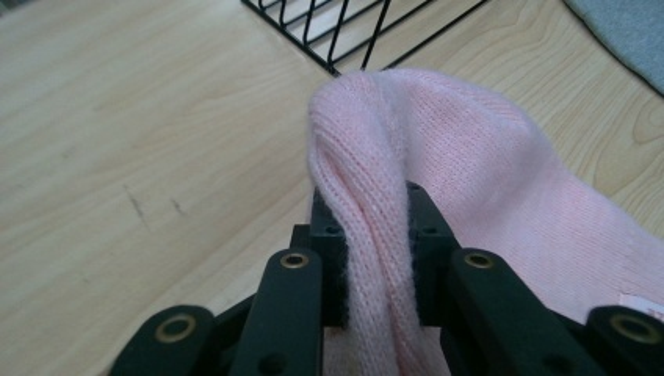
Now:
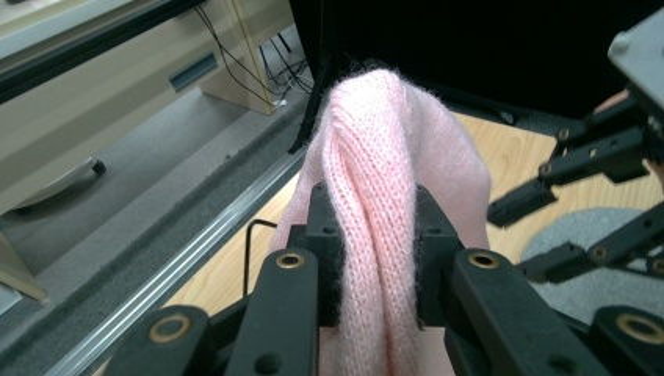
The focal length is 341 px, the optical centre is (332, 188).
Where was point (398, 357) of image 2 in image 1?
moved
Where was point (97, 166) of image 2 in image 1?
out of view
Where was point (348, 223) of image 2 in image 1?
moved
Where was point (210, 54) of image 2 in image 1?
out of view
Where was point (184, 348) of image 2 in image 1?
on the gripper
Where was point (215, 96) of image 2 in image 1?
out of view
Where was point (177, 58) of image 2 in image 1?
out of view
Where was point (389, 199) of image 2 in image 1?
moved
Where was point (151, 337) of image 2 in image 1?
on the gripper
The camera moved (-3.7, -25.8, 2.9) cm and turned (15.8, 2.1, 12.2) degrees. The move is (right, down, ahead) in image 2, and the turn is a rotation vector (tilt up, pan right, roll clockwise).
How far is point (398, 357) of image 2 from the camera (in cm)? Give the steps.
In image 1: it moved, so can't triangulate
Depth by eye ≈ 8.0 cm
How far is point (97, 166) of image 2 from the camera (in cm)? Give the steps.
In image 1: out of view, so can't triangulate
Depth by eye ≈ 154.8 cm
